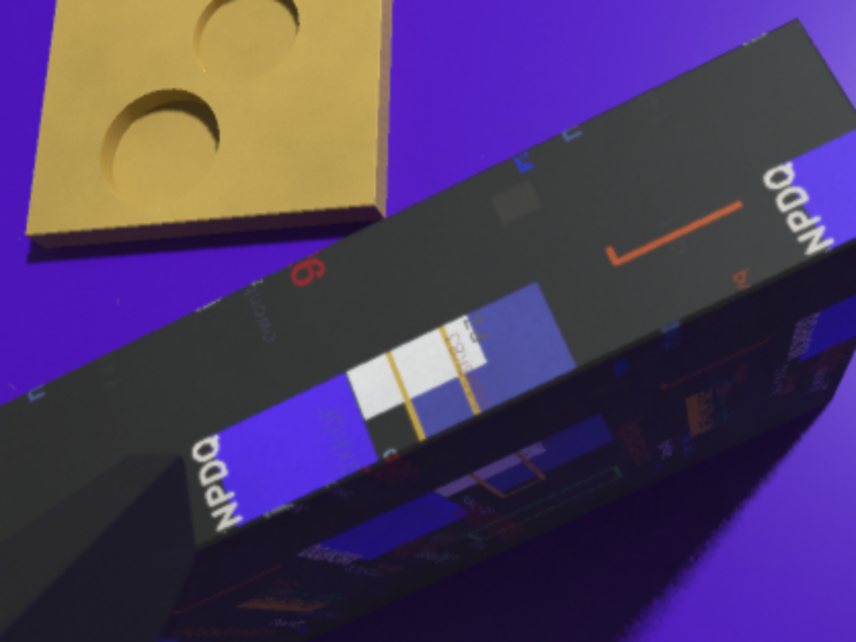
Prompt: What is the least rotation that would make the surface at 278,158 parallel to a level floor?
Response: 0 deg

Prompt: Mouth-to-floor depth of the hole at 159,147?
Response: 0.8 cm

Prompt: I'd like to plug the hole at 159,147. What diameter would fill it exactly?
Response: 4.5 cm

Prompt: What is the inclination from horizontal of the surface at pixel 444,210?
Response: 0 deg

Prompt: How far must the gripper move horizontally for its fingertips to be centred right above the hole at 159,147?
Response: 21.7 cm

